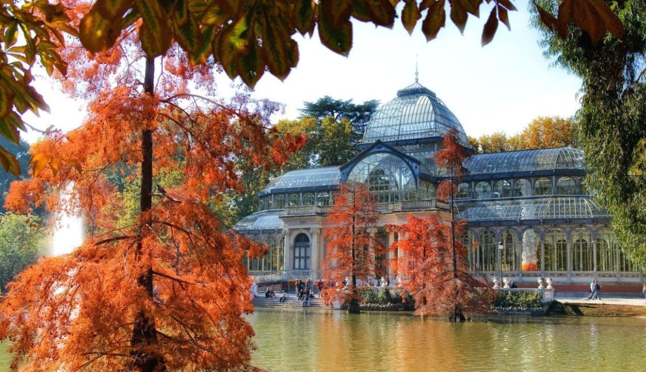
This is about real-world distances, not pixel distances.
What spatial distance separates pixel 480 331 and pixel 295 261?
24252 millimetres

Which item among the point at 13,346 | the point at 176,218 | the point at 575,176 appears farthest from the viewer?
the point at 575,176

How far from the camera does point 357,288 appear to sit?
105 ft

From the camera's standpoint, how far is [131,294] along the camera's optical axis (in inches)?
312

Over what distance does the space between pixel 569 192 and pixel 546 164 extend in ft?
7.87

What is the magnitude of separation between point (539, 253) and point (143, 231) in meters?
36.6

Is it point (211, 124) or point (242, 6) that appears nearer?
point (242, 6)

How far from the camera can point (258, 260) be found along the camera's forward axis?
5041cm

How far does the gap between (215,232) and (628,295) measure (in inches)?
1307

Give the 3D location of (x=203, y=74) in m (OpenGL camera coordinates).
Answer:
(-1.80, 1.68, -10.01)

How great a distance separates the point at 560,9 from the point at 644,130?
1374 cm

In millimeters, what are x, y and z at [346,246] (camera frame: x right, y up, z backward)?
(1126, -2960, -32406)

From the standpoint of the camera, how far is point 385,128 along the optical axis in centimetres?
5109

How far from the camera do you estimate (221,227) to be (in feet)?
129

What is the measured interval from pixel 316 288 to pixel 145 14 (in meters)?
41.4

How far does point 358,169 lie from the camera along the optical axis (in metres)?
46.8

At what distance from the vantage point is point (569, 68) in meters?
16.5

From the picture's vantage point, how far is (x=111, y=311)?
7812mm

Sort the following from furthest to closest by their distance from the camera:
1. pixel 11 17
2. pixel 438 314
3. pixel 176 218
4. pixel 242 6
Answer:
pixel 438 314 → pixel 176 218 → pixel 11 17 → pixel 242 6

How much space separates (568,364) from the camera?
54.9ft

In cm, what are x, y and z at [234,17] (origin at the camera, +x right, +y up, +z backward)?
(-34, 64, -254)

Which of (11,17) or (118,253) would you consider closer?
(11,17)

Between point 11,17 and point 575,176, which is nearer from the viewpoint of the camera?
point 11,17
